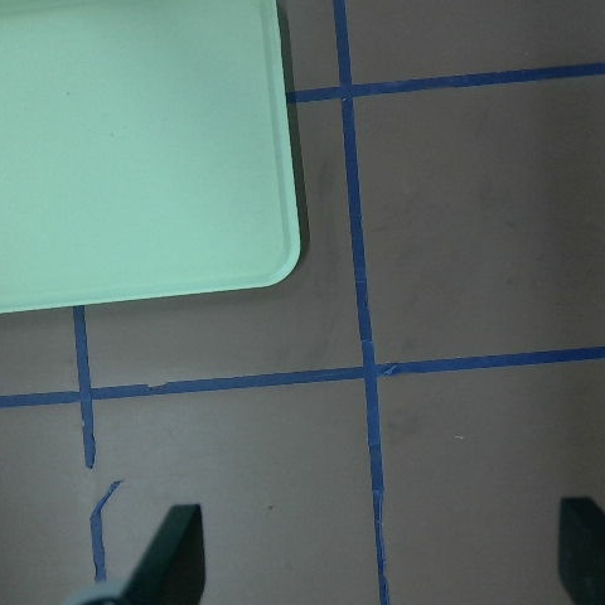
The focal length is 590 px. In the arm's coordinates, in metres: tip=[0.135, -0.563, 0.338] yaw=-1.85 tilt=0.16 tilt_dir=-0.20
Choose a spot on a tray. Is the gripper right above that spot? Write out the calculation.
Tray: at (111, 160)
Spot straight below the gripper: (358, 394)
Gap right in the picture ≈ -0.203 m
Gap up in the picture ≈ 0.202 m
Picture right, in the arm's axes = (cos(yaw), sin(yaw)) = (cos(-1.85), sin(-1.85)) = (-0.276, -0.961)
Picture up, in the arm's axes = (-sin(yaw), cos(yaw)) = (0.961, -0.276)
Move = gap right · picture right + gap up · picture up = -0.203 · (-0.276, -0.961) + 0.202 · (0.961, -0.276) = (0.250, 0.139) m
Target = tip + move = (0.135, -0.563) + (0.250, 0.139) = (0.385, -0.424) m
Length of the move = √(0.250² + 0.139²) = 0.286 m
Lined up (within 0.02 m)? 0.286 ≥ 0.02, so no
